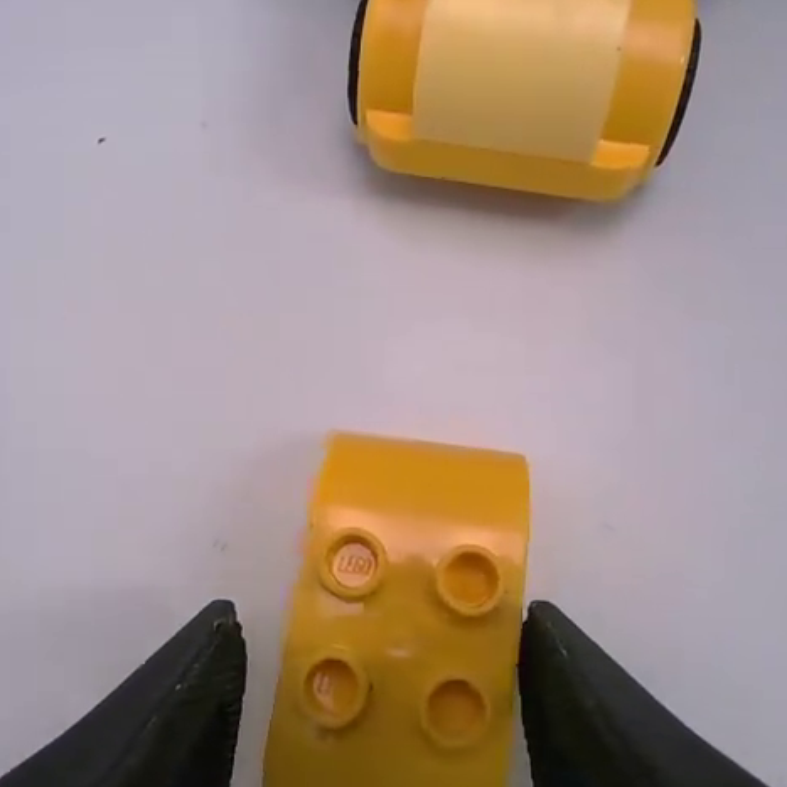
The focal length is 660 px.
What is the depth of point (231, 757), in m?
0.087
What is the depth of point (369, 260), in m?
0.133
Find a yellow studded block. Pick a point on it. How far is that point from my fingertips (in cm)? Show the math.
Where the fingertips would meet: pixel (378, 639), depth ≈ 9.5 cm
Yellow studded block: pixel (396, 681), depth ≈ 8.6 cm
Ahead = object depth - fingertip depth = 8.6 - 9.5 = -0.9 cm
Right of the fingertips ≈ 0.2 cm
Down from the fingertips ≈ 0.3 cm
Distance = √(ahead² + right² + down²) = √((-0.9)² + 0.2² + 0.3²) = 1.0 cm
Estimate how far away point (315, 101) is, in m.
0.148
